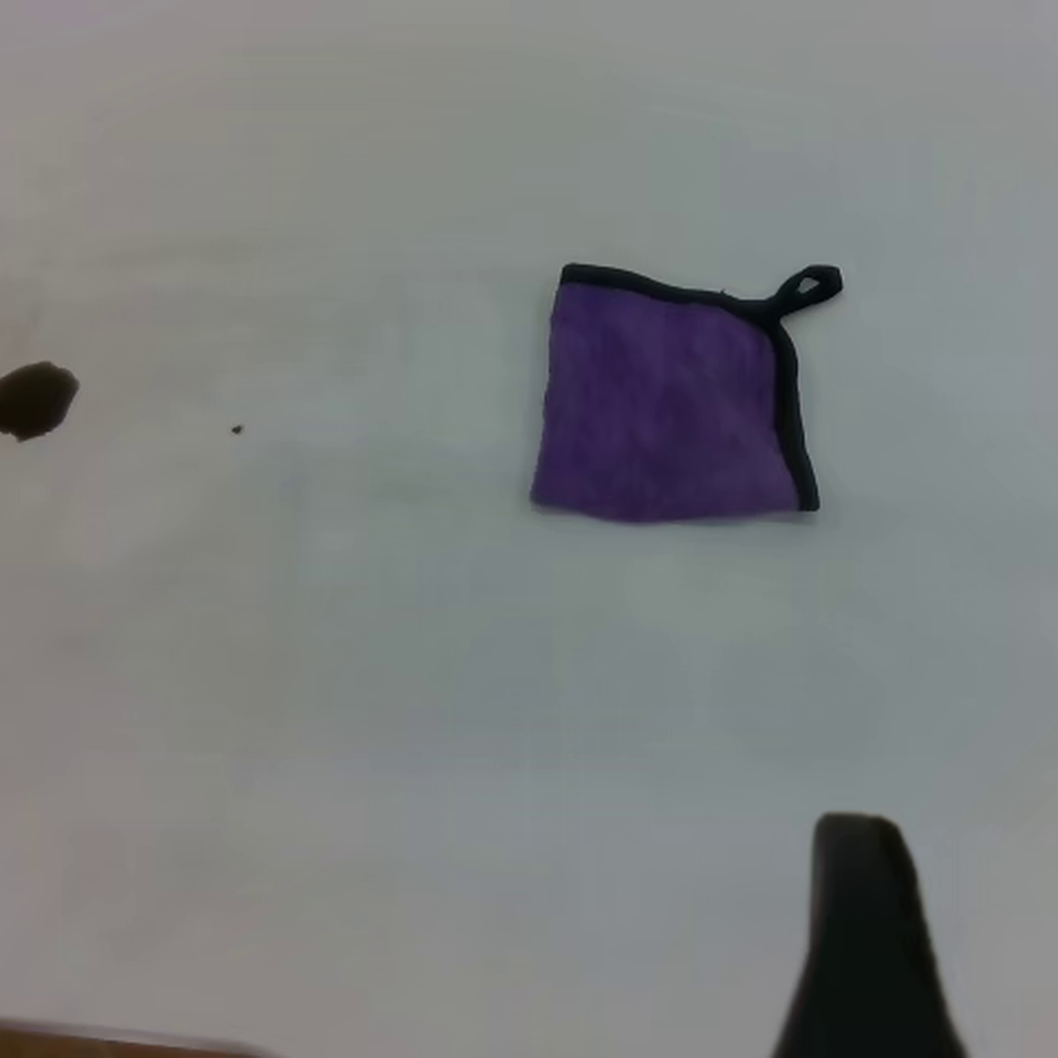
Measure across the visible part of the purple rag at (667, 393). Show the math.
Actual size ≈ 10.6 cm
Opposite edges: (548, 392), (797, 395)
Apparent size = √((797 - 548)² + (395 - 392)²) = 249 px
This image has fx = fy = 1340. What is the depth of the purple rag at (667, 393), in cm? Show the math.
Depth = focal length · actual size / apparent size = 1340 · 10.6 / 249 = 57.0 cm
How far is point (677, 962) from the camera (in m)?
0.457
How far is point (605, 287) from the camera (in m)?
0.590
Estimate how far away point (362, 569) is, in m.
0.534
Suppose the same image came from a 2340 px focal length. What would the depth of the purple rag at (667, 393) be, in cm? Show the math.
Depth = focal length · actual size / apparent size = 2340 · 10.6 / 249 = 99.6 cm
